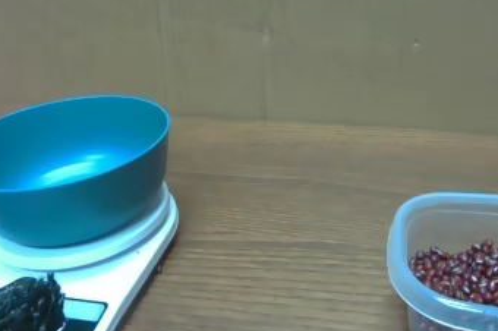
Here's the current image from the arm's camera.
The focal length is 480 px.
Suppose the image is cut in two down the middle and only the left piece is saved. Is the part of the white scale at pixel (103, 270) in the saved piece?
Yes

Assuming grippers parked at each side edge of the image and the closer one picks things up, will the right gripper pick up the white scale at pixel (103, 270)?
No

